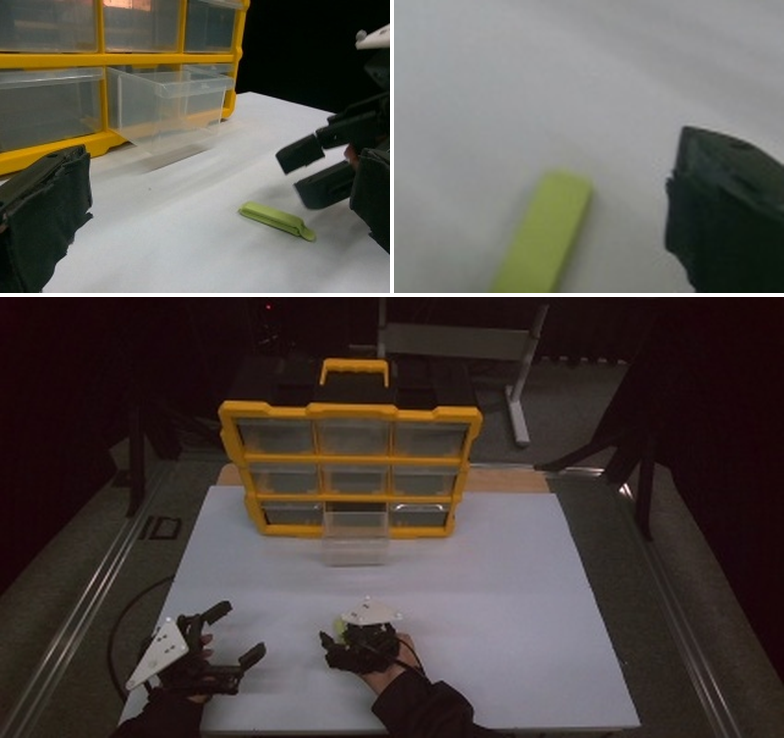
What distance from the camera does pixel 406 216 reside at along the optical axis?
154 millimetres

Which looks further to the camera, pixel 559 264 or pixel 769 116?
pixel 769 116

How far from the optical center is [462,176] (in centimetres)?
16.3

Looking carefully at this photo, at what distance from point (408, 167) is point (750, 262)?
107 millimetres

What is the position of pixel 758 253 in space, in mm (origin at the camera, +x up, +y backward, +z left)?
(-14, -82, -21)

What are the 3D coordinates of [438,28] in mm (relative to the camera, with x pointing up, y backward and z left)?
(41, -195, 51)

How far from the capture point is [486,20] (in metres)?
0.199

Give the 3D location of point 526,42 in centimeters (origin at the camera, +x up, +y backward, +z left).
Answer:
(3.5, -19.5, 2.1)

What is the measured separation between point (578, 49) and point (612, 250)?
0.233 feet

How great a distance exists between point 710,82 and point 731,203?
0.363 ft

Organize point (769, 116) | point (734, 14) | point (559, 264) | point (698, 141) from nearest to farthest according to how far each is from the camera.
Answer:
point (698, 141) → point (559, 264) → point (769, 116) → point (734, 14)

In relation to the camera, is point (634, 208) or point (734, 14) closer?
point (634, 208)

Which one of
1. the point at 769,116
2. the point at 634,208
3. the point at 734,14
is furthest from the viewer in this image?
the point at 734,14

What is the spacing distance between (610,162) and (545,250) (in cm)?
3.9

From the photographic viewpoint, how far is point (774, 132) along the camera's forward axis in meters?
0.184

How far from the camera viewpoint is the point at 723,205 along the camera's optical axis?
0.291 ft

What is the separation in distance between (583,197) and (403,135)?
0.058 metres

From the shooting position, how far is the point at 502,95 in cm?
18.1

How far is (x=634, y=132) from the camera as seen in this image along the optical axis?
7.02 inches

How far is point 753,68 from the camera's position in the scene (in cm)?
19.8

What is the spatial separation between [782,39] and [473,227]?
0.118m

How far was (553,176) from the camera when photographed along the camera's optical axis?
0.156 meters

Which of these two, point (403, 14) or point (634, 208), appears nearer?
point (634, 208)
